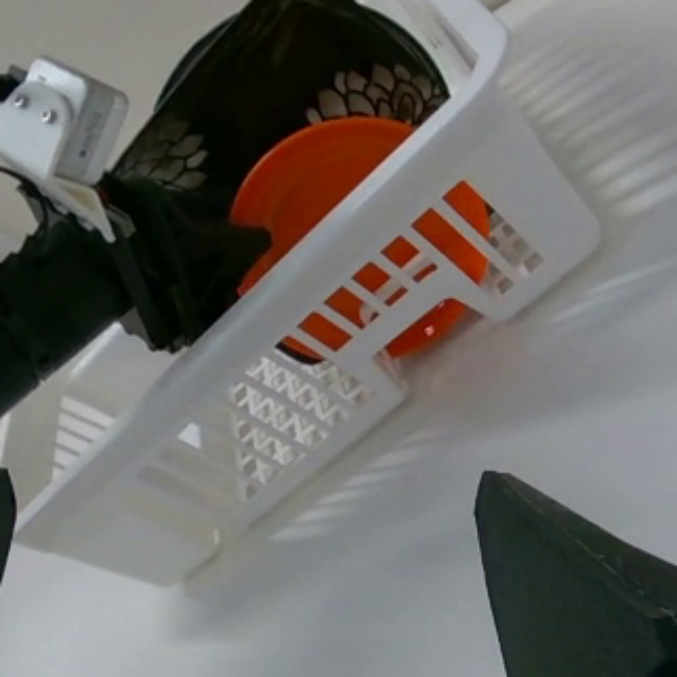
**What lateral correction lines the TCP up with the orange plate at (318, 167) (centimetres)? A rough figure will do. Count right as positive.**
+3

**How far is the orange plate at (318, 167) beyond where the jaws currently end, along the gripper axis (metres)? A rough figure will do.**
0.30

